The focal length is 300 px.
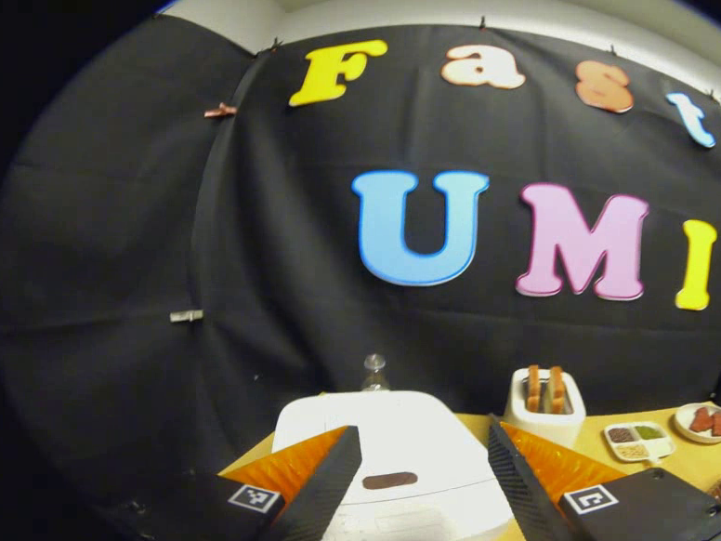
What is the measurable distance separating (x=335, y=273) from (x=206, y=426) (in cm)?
74.4

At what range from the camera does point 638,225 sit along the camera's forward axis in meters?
0.48

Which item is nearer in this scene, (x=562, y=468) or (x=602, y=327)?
(x=562, y=468)

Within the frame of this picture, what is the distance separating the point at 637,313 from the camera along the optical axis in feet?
1.59

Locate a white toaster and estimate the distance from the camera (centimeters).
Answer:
[545, 403], 35.9 centimeters

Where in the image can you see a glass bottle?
(373, 372)

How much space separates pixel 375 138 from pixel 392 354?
24.90 inches

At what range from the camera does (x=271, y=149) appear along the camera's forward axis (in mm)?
803

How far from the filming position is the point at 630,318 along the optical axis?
0.49 meters

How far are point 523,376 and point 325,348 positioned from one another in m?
0.50

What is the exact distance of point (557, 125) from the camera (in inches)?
21.86

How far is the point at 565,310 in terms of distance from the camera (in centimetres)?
56.5

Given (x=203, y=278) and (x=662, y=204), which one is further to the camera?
(x=203, y=278)

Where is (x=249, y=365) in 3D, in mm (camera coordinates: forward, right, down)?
(840, -358, 321)

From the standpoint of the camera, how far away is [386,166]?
70.3cm

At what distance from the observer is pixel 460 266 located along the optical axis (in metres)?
0.65

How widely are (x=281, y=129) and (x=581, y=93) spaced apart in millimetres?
880

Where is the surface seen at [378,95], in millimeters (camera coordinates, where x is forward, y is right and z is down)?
(705, 21, -560)

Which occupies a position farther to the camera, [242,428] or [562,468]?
[242,428]

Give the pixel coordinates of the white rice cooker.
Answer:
[400,498]
